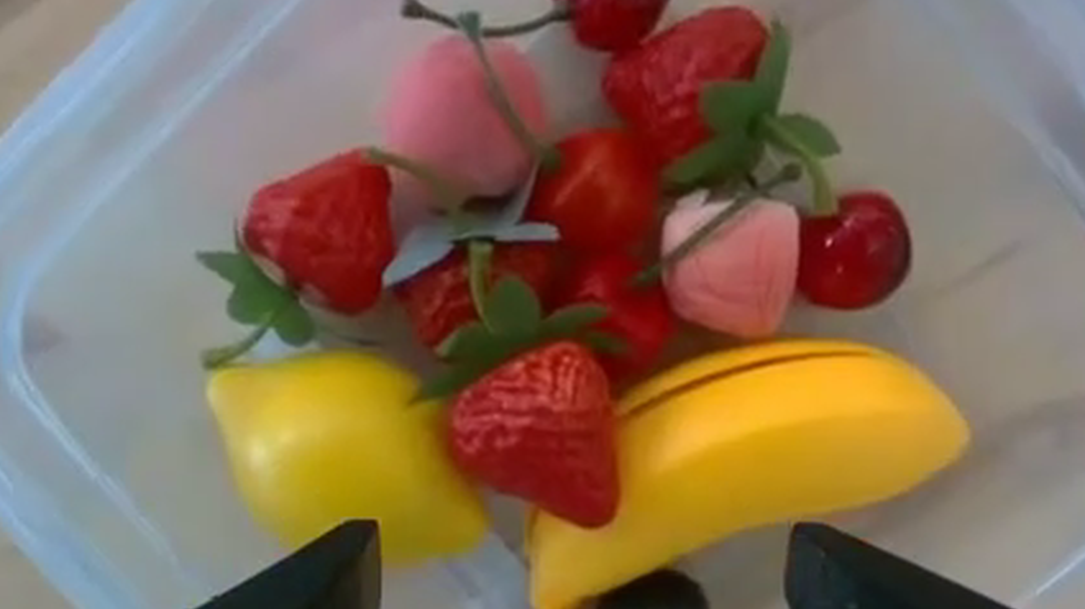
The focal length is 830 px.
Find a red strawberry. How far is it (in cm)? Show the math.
Position in the image: (530, 418)
Edges: (449, 433), (615, 433)
Span in pixels = 615 - 449 = 166 px
Physical span ≈ 3.1 cm
Depth = focal length · physical span / span in pixels = 830 · 3.1 / 166 = 15.5 cm
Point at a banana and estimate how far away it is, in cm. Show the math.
Position in the image: (786, 431)
Edges: (694, 359), (754, 528)
Span in pixels = √((754 - 694)² + (528 - 359)²) = 179 px
Physical span ≈ 3.7 cm
Depth = focal length · physical span / span in pixels = 830 · 3.7 / 179 = 17.2 cm
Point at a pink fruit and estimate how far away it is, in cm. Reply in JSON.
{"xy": [443, 124], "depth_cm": 16.8}
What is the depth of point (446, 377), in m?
0.16
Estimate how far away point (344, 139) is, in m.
0.19
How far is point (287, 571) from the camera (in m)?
0.09
